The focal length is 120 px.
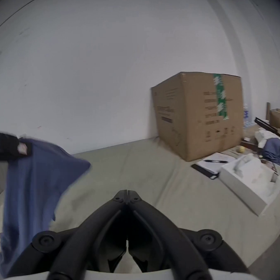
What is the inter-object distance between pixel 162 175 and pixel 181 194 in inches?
6.43

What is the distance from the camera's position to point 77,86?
95.5 centimetres

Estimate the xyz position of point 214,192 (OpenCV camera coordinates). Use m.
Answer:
(0.309, 0.207, 0.385)

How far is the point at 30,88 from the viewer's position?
82.3 cm

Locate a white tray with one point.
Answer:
[249,181]

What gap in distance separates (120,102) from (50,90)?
0.76 m

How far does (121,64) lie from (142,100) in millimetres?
417

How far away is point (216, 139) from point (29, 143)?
0.85m

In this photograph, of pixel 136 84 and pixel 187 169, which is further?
pixel 136 84

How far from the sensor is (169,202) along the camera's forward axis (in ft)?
1.31

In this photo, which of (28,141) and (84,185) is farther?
(84,185)

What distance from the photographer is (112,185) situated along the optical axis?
0.54m

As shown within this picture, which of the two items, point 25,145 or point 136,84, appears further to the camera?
point 136,84

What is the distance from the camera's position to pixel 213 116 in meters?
0.60

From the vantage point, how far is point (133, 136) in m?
1.19

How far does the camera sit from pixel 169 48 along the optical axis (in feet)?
3.24

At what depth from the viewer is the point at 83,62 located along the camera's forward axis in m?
0.90

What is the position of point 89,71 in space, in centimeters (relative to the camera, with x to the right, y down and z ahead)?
(-46.8, -66.9, 93.8)
